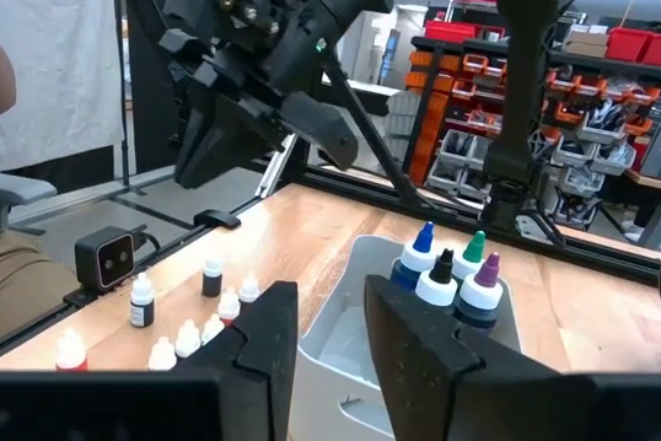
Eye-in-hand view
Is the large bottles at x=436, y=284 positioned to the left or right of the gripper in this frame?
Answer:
right
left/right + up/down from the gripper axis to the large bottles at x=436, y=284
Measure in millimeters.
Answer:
92 mm to the right, 87 mm down
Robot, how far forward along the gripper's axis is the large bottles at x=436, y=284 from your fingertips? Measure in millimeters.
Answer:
157 mm
